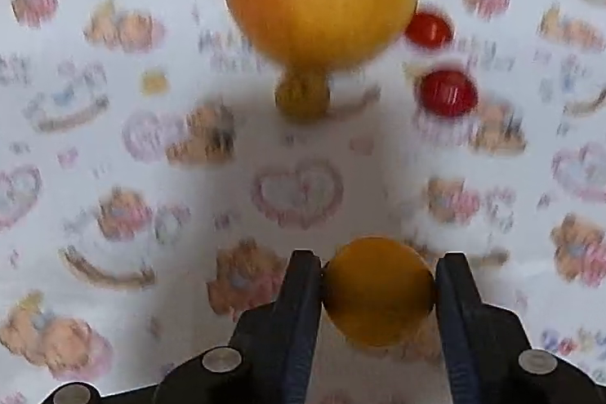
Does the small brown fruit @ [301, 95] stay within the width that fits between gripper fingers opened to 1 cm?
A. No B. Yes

A

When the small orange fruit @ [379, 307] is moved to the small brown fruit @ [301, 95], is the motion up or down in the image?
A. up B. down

A

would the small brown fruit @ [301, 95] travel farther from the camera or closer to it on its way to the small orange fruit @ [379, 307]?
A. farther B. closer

B

